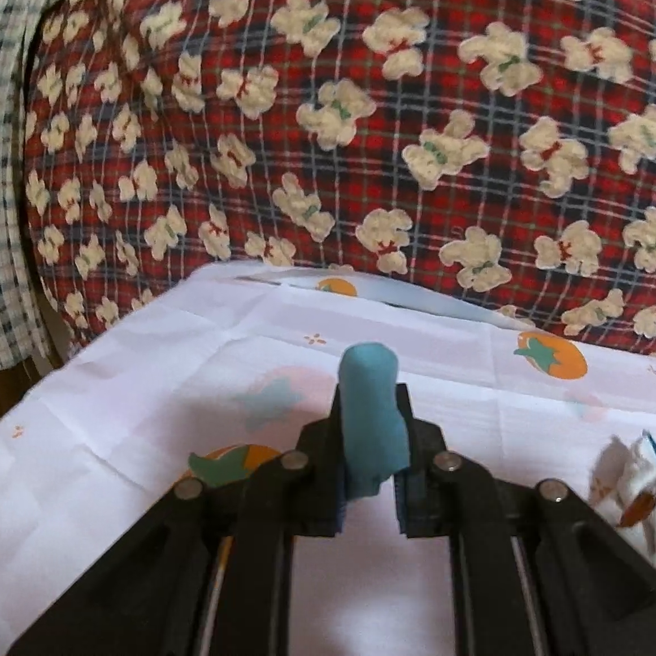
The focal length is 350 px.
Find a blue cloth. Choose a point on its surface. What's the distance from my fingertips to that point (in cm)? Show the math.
Where the fingertips would meet: pixel (370, 398), depth ≈ 13.1 cm
Blue cloth: pixel (376, 438), depth ≈ 7.6 cm
Ahead = object depth − fingertip depth = 7.6 − 13.1 = -5.5 cm
Right of the fingertips ≈ 0.1 cm
Down from the fingertips ≈ -0.5 cm
Total distance = √(ahead² + right² + down²) = √((-5.5)² + 0.1² + (-0.5)²) = 5.5 cm
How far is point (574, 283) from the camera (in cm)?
32.0
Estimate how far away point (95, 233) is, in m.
0.442
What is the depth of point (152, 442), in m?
0.178
